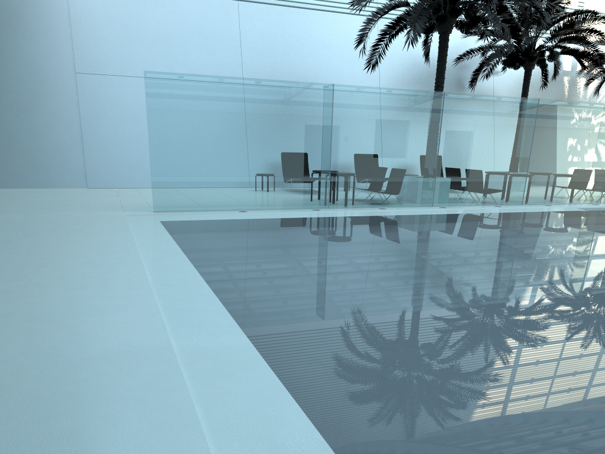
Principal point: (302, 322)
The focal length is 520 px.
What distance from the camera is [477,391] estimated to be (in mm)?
3233

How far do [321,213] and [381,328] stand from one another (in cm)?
742

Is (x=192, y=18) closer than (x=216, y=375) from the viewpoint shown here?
No

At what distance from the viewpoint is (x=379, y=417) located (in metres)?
2.89

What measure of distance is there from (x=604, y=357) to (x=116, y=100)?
1565 centimetres

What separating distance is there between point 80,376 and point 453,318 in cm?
308

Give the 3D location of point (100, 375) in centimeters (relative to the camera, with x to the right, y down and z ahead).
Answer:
(-126, 33, 320)

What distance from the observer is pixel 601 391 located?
3268 mm

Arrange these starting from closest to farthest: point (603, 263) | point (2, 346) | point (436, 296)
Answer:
point (2, 346)
point (436, 296)
point (603, 263)

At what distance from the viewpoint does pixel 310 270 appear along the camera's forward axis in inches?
245

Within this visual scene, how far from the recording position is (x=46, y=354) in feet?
11.5

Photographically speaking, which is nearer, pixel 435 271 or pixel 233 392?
pixel 233 392

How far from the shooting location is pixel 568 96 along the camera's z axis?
21364 mm

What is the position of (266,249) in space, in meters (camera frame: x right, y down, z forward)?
(-0.52, -1.05, 7.38)

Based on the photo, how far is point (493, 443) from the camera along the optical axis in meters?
2.66

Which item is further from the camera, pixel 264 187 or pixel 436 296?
pixel 264 187

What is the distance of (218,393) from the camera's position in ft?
10.1

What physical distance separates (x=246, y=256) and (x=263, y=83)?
545 centimetres

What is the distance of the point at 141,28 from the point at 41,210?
8.26 meters

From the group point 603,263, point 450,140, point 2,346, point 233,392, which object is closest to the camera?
point 233,392

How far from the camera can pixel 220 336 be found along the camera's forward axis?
13.1ft

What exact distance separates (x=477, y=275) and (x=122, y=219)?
6.52 meters

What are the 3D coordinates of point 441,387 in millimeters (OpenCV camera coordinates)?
(883, 410, 3268)
